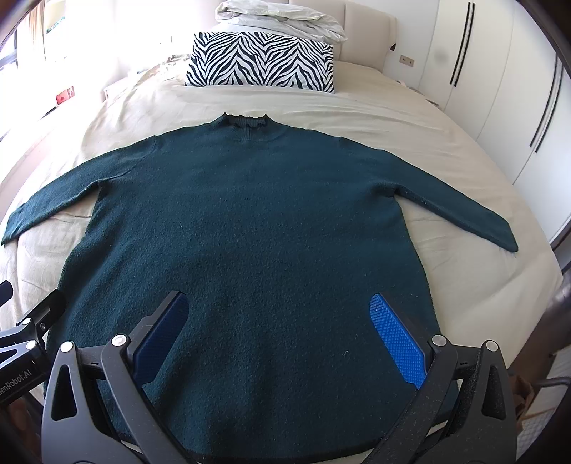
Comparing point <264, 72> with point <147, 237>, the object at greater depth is point <264, 72>.
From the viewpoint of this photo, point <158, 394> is 138 mm away.
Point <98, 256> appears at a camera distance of 214 mm.
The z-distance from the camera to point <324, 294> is 245 mm.
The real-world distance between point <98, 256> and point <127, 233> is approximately 54 mm.
